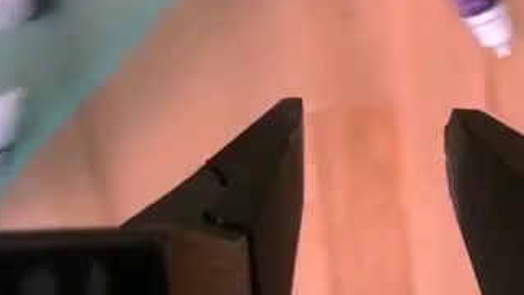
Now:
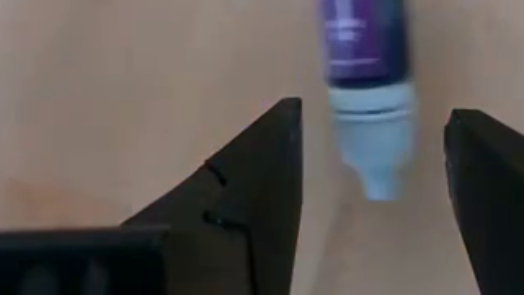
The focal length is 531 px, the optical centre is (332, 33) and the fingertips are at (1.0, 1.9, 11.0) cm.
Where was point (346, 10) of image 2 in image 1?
out of view
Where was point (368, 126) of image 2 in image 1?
[488, 28]
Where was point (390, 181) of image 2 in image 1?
[507, 46]
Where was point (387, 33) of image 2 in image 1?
out of view
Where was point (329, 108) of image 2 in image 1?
[466, 25]
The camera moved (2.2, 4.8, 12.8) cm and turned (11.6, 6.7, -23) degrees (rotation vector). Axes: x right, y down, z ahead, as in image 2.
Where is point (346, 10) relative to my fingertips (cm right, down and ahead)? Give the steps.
Same point in image 1: out of view, so can't triangulate
Depth by eye ≈ 10.5 cm
Right of the camera = (x − centre x) × depth / focal length = (346 − 332) × 10.5 / 531 = 0.3 cm
Down from the camera = (y − centre y) × depth / focal length = (10 − 33) × 10.5 / 531 = -0.5 cm
From the fingertips = (right, down, depth) − fingertips = (0.3, -0.5, 10.5) − (1.0, 1.9, 11.0) = (-0.7, -2.4, -0.5) cm
Between the fingers? no
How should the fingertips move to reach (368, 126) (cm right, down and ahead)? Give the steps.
Same point in image 1: (488, 28)
Lens distortion: small
Corrected for the turn = (488, 28) rotated by (-11.6, -6.7, 23) degrees = (396, 183)
Shift in y = 183 − 126 = 57 px
Pixels from centre = 183 − 33 = 150 px
Depth = (focal length × move down − pixels from centre × move ahead) / shift = (531 × 4.8 − 150 × 12.8) / 57 = (2548.8 − 1920) / 57 = 628.8 / 57 = 11.0 cm
Right of the camera = (x − centre x) × depth / focal length = (368 − 332) × 11.0 / 531 = 0.7 cm
Down from the camera = (y − centre y) × depth / focal length = (126 − 33) × 11.0 / 531 = 1.9 cm
From the fingertips = (right, down, depth) − fingertips = (0.7, 1.9, 11.0) − (1.0, 1.9, 11.0) = (-0.3, 0.0, 0.0) cm
Between the fingers? yes
